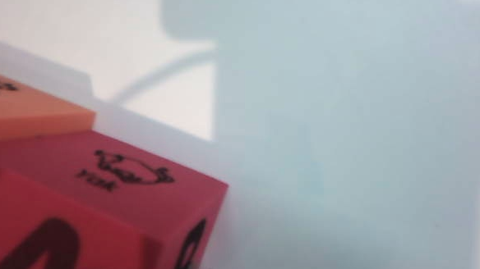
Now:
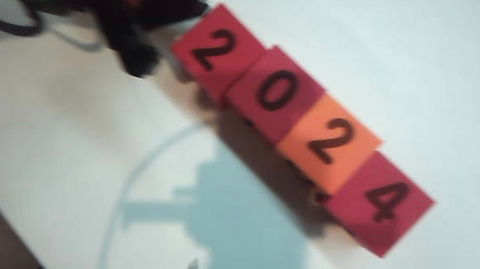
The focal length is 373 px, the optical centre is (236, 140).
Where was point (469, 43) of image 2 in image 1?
out of view
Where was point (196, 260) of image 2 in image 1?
out of view
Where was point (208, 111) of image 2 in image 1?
out of view
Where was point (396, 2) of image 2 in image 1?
out of view
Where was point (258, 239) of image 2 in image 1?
out of view
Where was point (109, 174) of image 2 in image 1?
out of view
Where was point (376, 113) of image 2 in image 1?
[146, 49]
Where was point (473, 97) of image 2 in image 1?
out of view
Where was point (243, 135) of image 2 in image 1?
out of view
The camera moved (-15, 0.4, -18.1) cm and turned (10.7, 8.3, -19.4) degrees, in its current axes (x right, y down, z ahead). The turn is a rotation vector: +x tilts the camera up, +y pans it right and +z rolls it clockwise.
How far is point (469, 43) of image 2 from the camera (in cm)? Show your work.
In image 1: out of view, so can't triangulate
Depth by eye ≈ 30.0 cm
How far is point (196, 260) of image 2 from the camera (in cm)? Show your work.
In image 1: out of view, so can't triangulate
Depth by eye ≈ 29.5 cm
